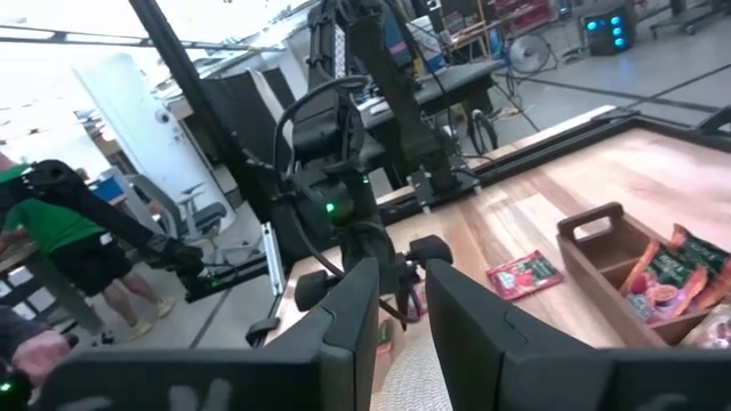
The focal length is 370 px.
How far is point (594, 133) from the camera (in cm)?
69.8
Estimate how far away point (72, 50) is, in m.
3.611
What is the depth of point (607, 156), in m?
0.635
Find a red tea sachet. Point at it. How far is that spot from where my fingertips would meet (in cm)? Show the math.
Where the fingertips would meet: at (402, 271), depth ≈ 10.9 cm
Red tea sachet: at (666, 280), depth ≈ 30.5 cm
Ahead = object depth - fingertip depth = 30.5 - 10.9 = 19.6 cm
Right of the fingertips ≈ 23.9 cm
Down from the fingertips ≈ 4.2 cm
Straight-line distance = sqrt(ahead^2 + right^2 + down^2) = sqrt(19.6^2 + 23.9^2 + 4.2^2) = 31.2 cm
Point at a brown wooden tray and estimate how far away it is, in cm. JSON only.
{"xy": [602, 255], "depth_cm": 42.1}
